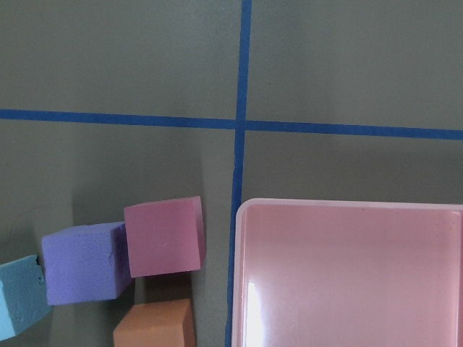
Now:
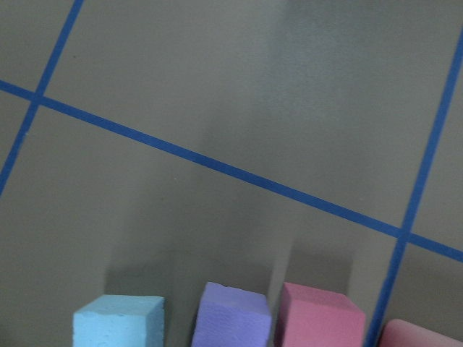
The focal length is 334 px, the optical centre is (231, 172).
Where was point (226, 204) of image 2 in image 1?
[26, 148]
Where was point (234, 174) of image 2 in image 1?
[24, 119]
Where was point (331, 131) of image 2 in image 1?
[97, 52]
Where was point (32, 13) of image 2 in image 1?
out of view
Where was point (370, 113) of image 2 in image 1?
[126, 24]
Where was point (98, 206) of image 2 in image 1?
out of view
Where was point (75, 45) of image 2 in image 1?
out of view
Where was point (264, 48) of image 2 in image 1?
out of view
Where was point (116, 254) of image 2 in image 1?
out of view
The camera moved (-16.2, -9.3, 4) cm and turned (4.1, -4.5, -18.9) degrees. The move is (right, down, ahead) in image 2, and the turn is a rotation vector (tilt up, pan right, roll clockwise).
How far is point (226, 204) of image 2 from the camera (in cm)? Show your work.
In image 1: (26, 148)
Lens distortion: small
Without the rotation = (26, 148) rotated by (-4.1, 4.5, 18.9) degrees = (76, 114)
Parallax in x = 76 − 226 = -150 px
Pixels from centre = 76 − 231 = -155 px
Depth = (focal length × move right − pixels from centre × move ahead) ÷ parallax = (334 × (-16.2) − (-155) × 4) ÷ (-150) = (-5410.8 − (-620)) ÷ (-150) = -4790.8 ÷ (-150) = 31.9 cm
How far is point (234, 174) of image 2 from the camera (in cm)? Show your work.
In image 1: (24, 119)
Lens distortion: small
Without the rotation = (24, 119) rotated by (-4.1, 4.5, 18.9) degrees = (83, 88)
Parallax in x = 83 − 234 = -151 px
Pixels from centre = 83 − 231 = -148 px
Depth = (focal length × move right − pixels from centre × move ahead) ÷ parallax = (334 × (-16.2) − (-148) × 4) ÷ (-151) = (-5410.8 − (-592)) ÷ (-151) = -4818.8 ÷ (-151) = 31.9 cm
